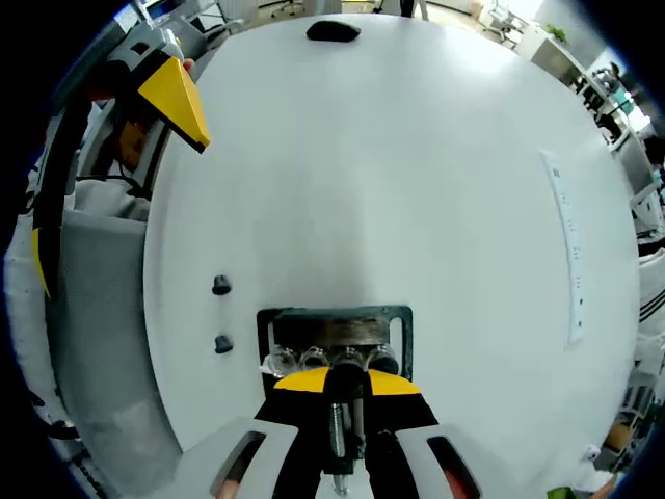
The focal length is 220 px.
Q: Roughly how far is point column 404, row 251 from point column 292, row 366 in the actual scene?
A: 132 mm.
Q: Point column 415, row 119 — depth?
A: 205 mm.
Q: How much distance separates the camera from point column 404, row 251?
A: 191 mm.
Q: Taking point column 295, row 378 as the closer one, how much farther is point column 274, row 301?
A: 99 mm.
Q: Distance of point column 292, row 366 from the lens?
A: 133 mm.
